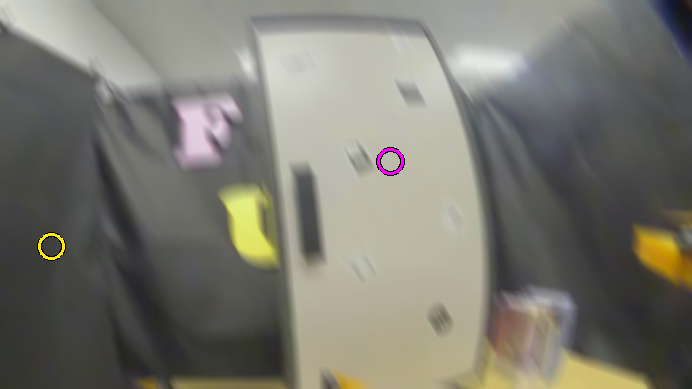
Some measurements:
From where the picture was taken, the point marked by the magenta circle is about 21.5 in away.
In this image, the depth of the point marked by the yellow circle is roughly 26.1 in.
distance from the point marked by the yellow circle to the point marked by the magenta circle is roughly 39.7 in
